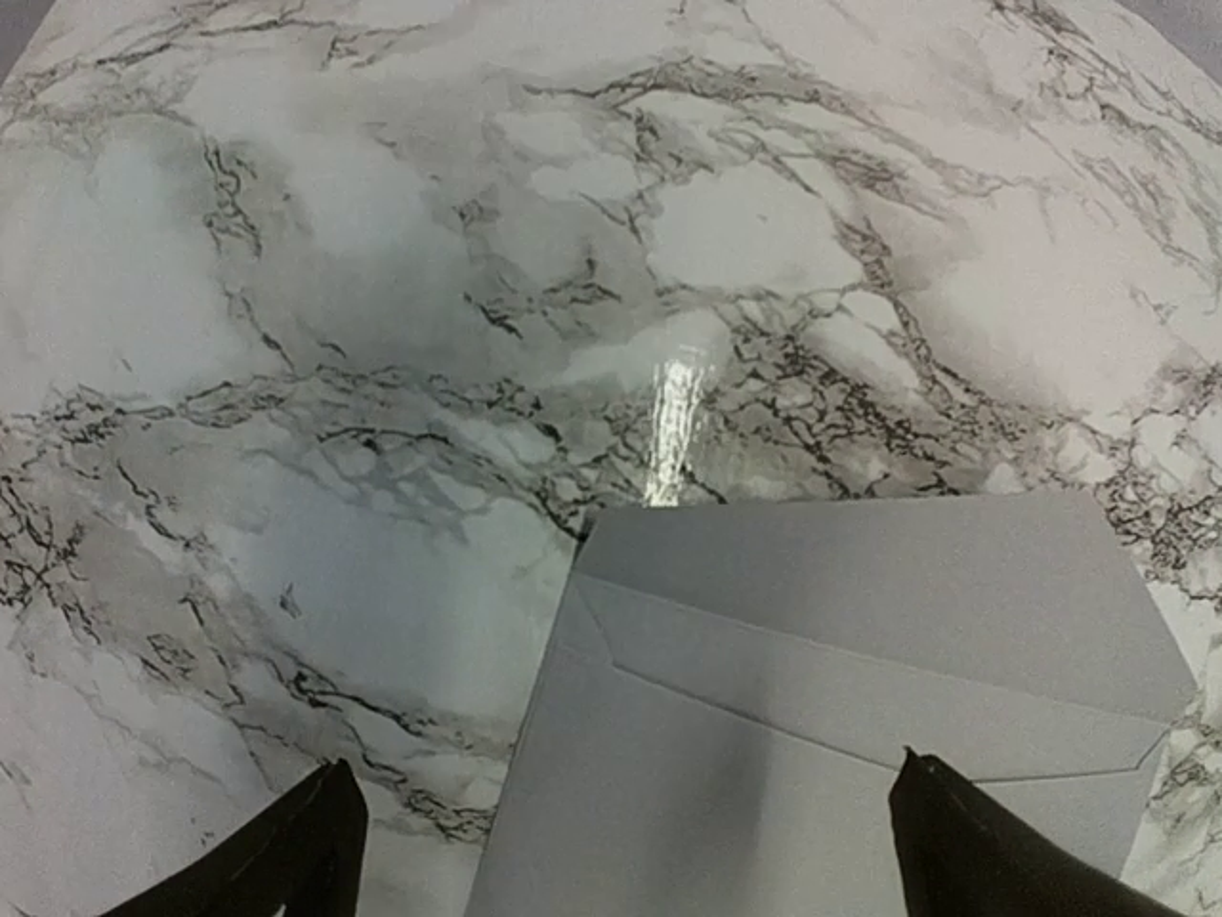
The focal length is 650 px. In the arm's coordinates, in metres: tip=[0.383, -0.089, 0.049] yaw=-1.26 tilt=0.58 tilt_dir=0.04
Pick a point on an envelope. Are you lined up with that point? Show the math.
Envelope: at (749, 660)
Going straight down, the gripper lands at: (595, 735)
Offset right in the picture ≈ 0.036 m
Offset up in the picture ≈ 0.016 m
Picture right, in the arm's axes = (cos(yaw), sin(yaw)) = (cos(-1.26), sin(-1.26)) = (0.306, -0.952)
Picture up, in the arm's axes = (-sin(yaw), cos(yaw)) = (0.952, 0.306)
Move = offset right * picture right + offset up * picture up = 0.036 * (0.306, -0.952) + 0.016 * (0.952, 0.306) = (0.026, -0.029) m
Target = tip + move = (0.383, -0.089) + (0.026, -0.029) = (0.409, -0.118) m
Length of the move = sqrt(0.026^2 + (-0.029)^2) = 0.039 m
Lined up (within 0.02 m)? 0.039 >= 0.02, so no
